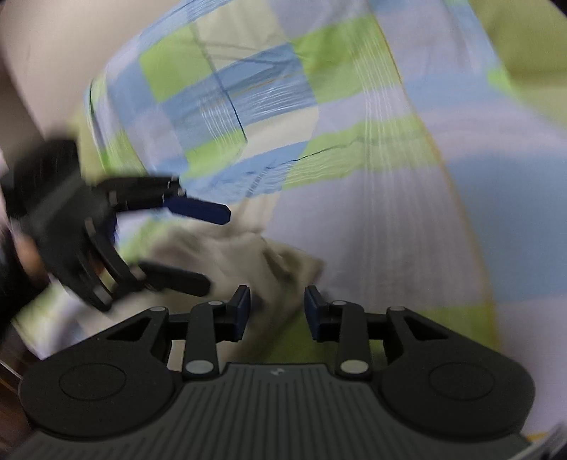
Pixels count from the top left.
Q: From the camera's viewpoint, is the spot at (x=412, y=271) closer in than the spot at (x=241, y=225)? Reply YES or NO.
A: YES
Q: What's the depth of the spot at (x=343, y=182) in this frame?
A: 24.2 centimeters
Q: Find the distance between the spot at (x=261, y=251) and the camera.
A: 18.8 centimeters
